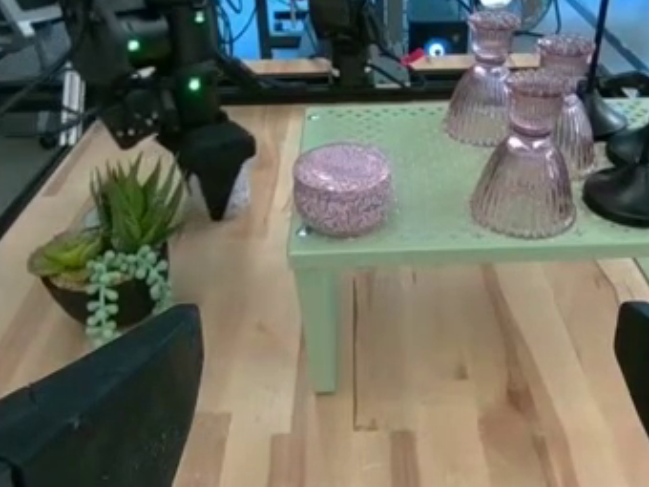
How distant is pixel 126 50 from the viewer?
520mm

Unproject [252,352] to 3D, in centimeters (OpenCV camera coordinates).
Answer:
(-5.7, 8.8, 50.8)

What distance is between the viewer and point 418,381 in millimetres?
473

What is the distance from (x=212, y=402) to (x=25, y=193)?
1.332 feet

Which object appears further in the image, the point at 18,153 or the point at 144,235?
the point at 18,153

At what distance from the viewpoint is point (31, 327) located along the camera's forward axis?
546 mm

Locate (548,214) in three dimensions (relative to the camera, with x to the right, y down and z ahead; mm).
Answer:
(142, -18, 381)

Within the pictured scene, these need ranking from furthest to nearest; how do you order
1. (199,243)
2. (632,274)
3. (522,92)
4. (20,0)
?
1. (20,0)
2. (199,243)
3. (632,274)
4. (522,92)

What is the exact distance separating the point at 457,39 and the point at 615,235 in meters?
2.318

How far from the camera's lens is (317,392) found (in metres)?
0.470

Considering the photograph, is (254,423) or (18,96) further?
(18,96)

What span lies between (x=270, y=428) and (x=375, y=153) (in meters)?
0.209

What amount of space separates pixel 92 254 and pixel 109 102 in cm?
15.1

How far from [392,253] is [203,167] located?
24.4cm

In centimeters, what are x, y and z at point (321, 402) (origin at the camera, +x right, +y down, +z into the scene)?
(-0.1, 11.8, 46.3)

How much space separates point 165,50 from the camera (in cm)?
54.6

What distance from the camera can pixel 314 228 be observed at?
392 millimetres

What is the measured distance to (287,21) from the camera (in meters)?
2.669

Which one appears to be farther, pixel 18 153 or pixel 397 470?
pixel 18 153

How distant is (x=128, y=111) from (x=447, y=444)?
391 millimetres

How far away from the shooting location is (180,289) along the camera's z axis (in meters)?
0.576

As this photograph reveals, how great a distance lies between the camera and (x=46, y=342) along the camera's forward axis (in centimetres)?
53.0

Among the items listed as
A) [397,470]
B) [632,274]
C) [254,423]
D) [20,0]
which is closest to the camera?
[397,470]
